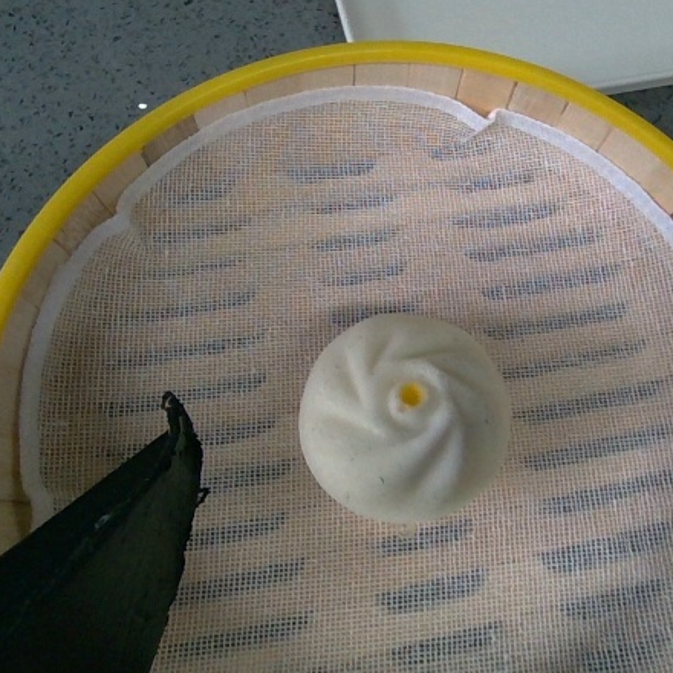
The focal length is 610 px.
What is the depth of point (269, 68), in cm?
17.7
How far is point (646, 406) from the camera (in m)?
0.19
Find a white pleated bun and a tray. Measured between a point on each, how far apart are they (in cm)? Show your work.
White pleated bun: pixel (404, 418), depth ~ 14.4 cm
Tray: pixel (595, 2), depth ~ 28.4 cm
Offset in the image plane ~ 19.4 cm
Depth offset = 28.4 - 14.4 = 14.0 cm
Distance = sqrt(offset in the image plane**2 + depth offset**2) = sqrt(19.4**2 + 14.0**2) = 23.9 cm
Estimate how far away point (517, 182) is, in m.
0.21
